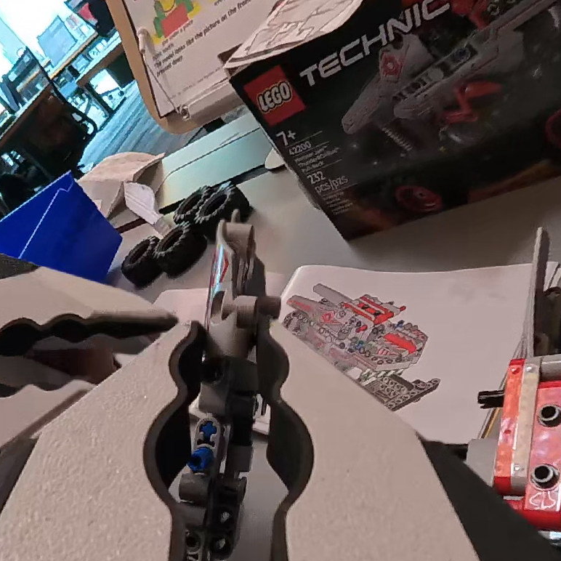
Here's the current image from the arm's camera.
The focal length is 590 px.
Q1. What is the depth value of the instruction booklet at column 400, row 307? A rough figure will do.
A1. 0.36 m

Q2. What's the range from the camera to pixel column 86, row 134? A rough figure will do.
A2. 4.08 m

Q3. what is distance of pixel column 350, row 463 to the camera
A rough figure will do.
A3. 0.09 m

